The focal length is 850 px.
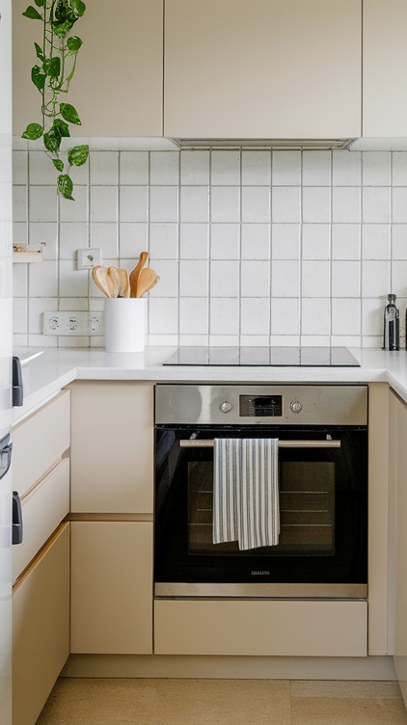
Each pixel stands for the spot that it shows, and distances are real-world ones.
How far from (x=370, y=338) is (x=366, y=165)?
0.58 meters

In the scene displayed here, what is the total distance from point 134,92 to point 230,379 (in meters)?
0.88

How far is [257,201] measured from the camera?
2799 millimetres

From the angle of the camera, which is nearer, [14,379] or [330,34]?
[14,379]

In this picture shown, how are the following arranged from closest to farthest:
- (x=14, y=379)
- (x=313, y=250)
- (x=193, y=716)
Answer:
1. (x=14, y=379)
2. (x=193, y=716)
3. (x=313, y=250)

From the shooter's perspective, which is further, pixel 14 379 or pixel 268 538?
pixel 268 538

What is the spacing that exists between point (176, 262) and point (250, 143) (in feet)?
1.58

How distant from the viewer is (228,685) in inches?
97.3

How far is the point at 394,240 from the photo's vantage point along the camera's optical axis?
9.12 ft

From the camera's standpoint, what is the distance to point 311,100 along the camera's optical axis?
2391mm

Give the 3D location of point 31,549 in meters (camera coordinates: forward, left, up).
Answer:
(2.03, 0.39, -0.42)

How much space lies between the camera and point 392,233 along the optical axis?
278 cm

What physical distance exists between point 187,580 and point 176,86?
4.60 ft

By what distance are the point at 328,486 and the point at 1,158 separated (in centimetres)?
134

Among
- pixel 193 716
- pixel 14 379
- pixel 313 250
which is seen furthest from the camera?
pixel 313 250

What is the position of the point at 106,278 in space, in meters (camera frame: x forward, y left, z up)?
(2.55, 0.29, 0.25)

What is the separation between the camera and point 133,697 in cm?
242

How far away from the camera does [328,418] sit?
2.36 metres

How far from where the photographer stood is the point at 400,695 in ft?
7.82

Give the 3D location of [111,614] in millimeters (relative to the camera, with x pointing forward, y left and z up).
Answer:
(2459, 249, -684)

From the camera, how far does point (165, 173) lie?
281 cm

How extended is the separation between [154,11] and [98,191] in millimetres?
666

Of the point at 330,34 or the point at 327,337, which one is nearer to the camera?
the point at 330,34
